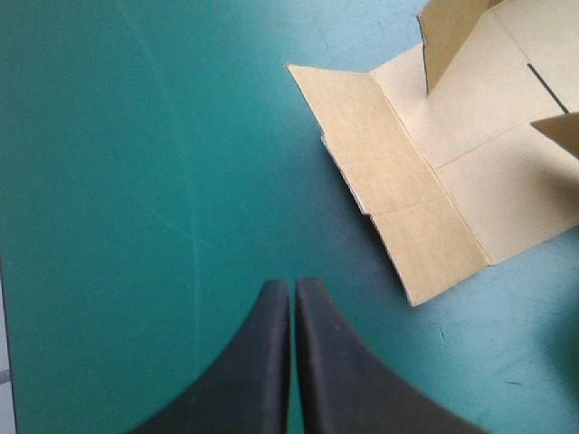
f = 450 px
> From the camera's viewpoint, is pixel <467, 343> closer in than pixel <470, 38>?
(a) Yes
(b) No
a
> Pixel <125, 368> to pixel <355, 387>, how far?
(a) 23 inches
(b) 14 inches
b
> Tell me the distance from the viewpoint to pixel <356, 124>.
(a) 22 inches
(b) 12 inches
b
